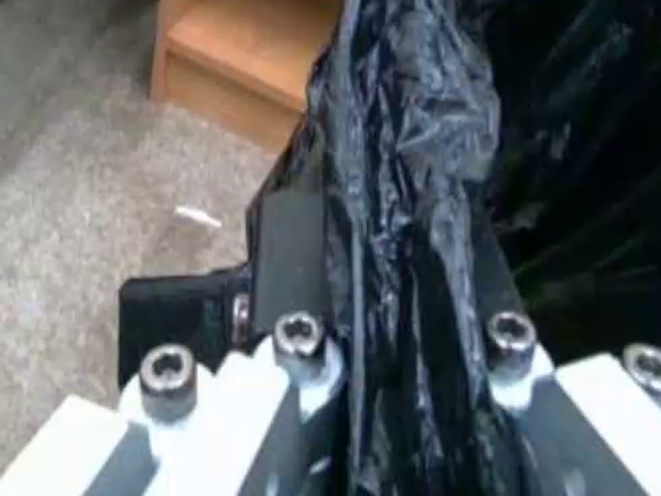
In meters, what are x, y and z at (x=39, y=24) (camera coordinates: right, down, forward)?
(-0.359, -0.206, 0.776)

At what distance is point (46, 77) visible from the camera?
71.9 centimetres

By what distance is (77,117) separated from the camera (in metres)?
0.69

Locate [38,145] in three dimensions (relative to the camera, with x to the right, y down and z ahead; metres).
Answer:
(-0.298, -0.078, 0.650)

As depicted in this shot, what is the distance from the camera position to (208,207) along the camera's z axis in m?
0.67

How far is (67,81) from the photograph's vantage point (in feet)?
2.38

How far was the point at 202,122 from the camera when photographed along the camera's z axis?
2.465ft

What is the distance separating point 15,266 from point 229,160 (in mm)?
246

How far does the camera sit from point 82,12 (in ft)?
2.69

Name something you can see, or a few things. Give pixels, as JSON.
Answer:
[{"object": "crinkly black liner", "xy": [625, 36]}]

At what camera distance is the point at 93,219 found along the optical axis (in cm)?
61.2

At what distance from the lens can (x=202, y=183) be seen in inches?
27.04
